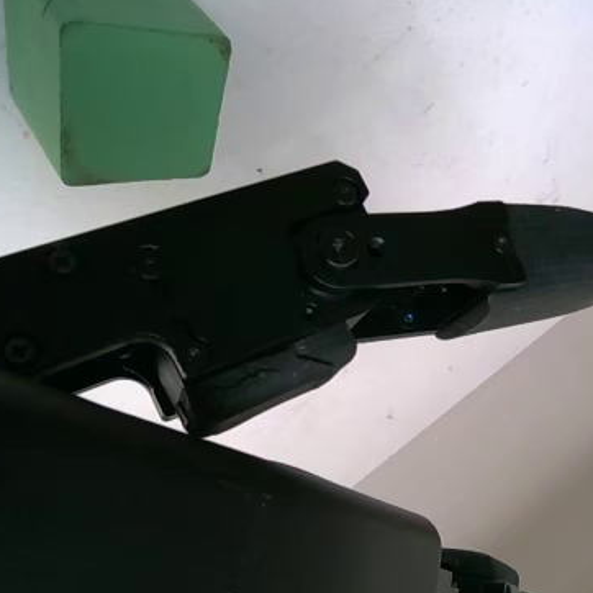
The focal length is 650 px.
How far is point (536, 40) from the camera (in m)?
0.338
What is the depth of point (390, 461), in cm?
75.7
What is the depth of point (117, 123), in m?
0.183
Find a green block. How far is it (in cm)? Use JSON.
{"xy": [118, 63], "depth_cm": 17.1}
